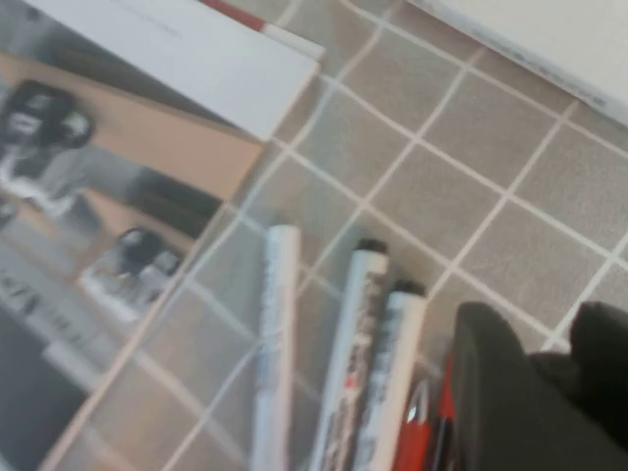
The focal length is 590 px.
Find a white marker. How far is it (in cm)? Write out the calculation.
Position in the image: (347, 372)
Edges: (332, 353), (368, 360)
Size in pixels = sqrt((368 - 332)^2 + (360 - 353)^2) = 37 px
Physical size: about 1.5 cm
Distance from the camera = focal length * physical size / size in pixels = 590 * 1.5 / 37 = 23.9 cm
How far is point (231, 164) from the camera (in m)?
0.29
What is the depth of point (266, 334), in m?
0.25
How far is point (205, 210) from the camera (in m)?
0.28
